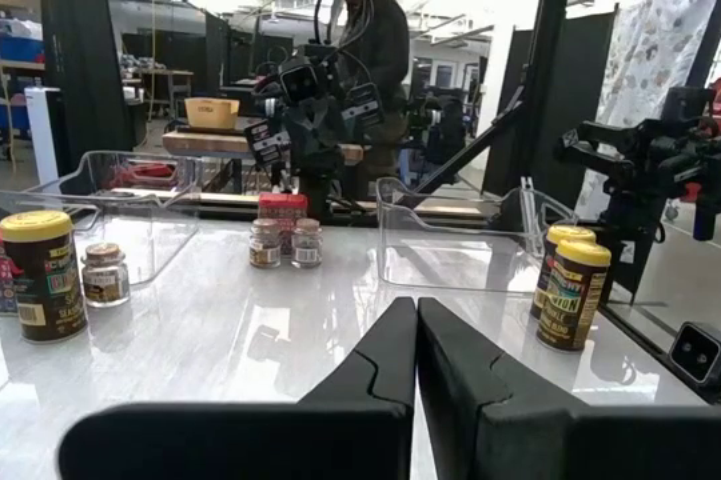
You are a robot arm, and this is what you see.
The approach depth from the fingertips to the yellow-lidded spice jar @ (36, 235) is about 234 mm.
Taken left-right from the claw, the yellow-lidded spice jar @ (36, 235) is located 292 mm left.
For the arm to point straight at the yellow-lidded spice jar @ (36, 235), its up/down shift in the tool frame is 58 mm down.
